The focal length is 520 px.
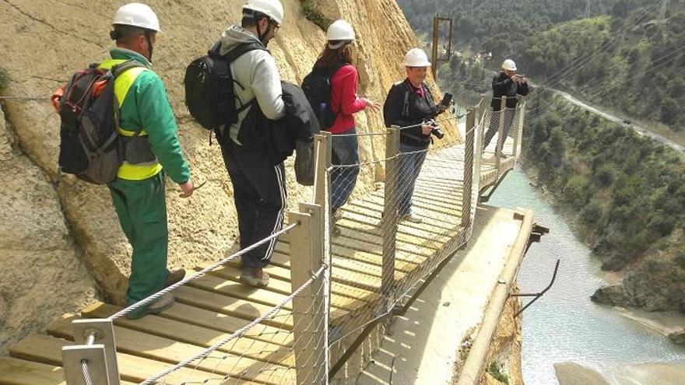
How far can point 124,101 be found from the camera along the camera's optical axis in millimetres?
2801

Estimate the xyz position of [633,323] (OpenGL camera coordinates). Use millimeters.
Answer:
(16533, -7436, -29688)

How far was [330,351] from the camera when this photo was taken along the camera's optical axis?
3730mm

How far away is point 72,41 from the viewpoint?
3795mm

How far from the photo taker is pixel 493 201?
1661 inches

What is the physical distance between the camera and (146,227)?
10.2 ft

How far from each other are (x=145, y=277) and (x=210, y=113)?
1084mm

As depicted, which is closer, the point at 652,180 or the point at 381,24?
the point at 381,24

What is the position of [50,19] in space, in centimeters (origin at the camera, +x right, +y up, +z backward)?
(-208, 123, -372)

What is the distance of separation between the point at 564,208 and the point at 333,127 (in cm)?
4406

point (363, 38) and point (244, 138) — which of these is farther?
point (363, 38)

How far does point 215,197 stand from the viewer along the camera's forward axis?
14.9 ft

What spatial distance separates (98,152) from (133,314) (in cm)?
108

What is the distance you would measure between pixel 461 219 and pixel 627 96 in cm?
5672

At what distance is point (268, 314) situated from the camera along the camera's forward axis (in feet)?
7.03

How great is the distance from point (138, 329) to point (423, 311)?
3127 millimetres

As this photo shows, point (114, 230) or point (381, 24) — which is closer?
point (114, 230)

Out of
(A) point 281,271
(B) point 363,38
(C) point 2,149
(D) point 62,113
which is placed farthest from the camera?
(B) point 363,38

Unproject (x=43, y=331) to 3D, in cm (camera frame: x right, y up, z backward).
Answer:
(-184, -86, -321)

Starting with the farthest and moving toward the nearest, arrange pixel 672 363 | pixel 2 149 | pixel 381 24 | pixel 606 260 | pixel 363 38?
1. pixel 606 260
2. pixel 672 363
3. pixel 381 24
4. pixel 363 38
5. pixel 2 149

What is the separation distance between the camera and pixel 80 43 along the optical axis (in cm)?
384

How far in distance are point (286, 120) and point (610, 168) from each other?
46.9m

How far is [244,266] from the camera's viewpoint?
12.4 ft
